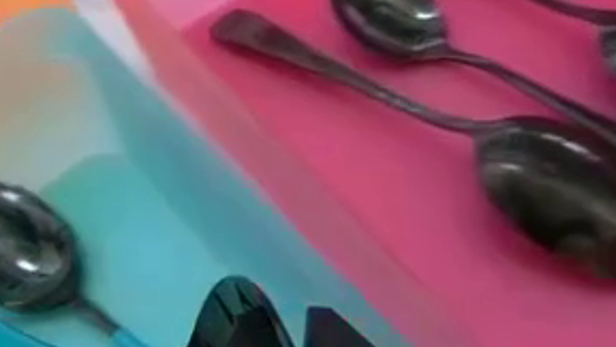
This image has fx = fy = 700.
| estimated 3D distance, point (103, 262) to point (7, 48) | 8.6 cm. |
| nearer to lens (point (7, 48) / point (176, 67)) | Point (7, 48). |
| depth reading for point (193, 208) | 25.2 cm. |
| distance between point (39, 112) and point (176, 67) | 6.0 cm. |
| lens-to-point (163, 281) distance | 24.2 cm. |
| estimated depth of point (103, 262) | 25.0 cm. |
| farther of point (39, 112) and point (572, 236) | Point (39, 112). |
